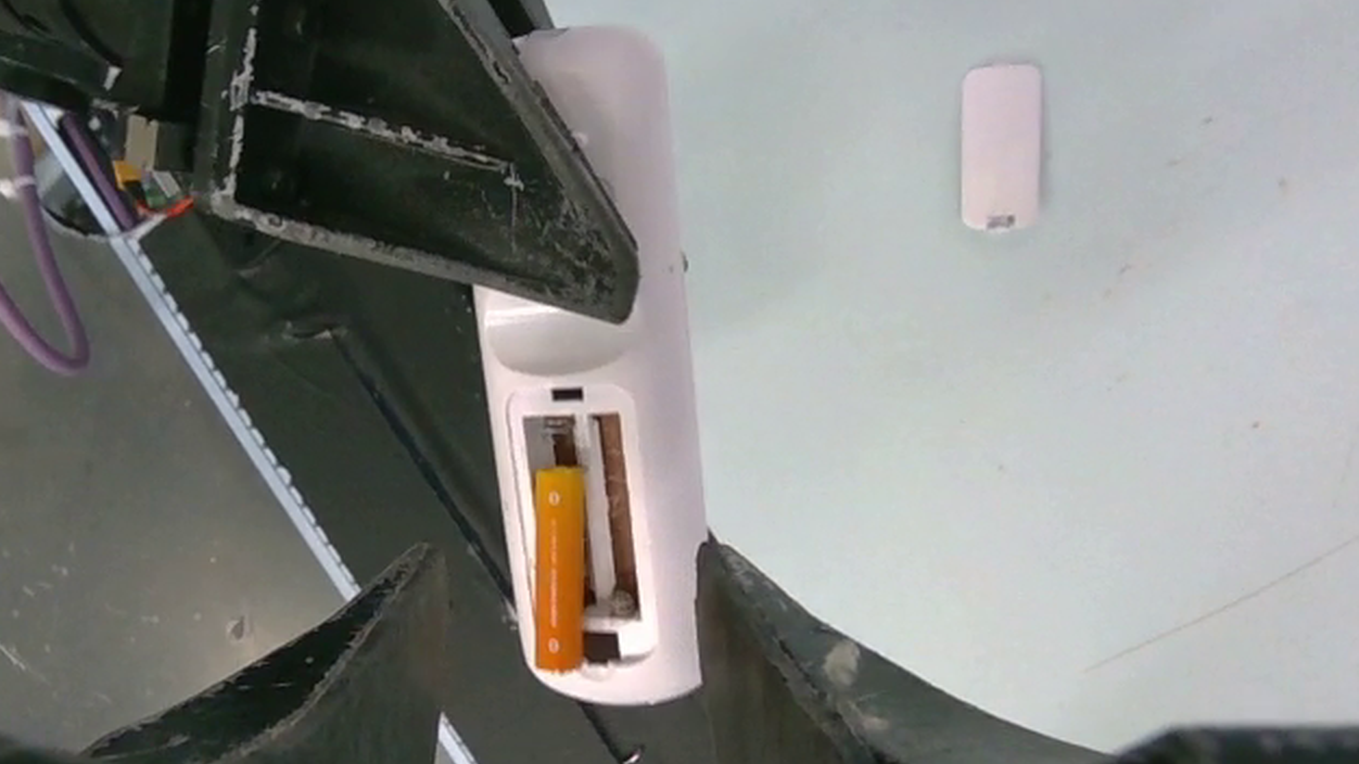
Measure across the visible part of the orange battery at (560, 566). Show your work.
Actual size ~ 4.3 cm
Edge pixels: (560, 467), (560, 671)
Size in the image = 671 - 467 = 204 px
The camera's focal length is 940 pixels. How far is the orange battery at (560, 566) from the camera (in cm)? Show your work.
Depth = focal length * actual size / size in the image = 940 * 4.3 / 204 = 19.8 cm
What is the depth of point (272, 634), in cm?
44.5
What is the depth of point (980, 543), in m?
0.370
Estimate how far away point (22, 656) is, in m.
0.479
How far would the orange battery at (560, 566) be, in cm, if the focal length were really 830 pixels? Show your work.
Depth = focal length * actual size / size in the image = 830 * 4.3 / 204 = 17.5 cm
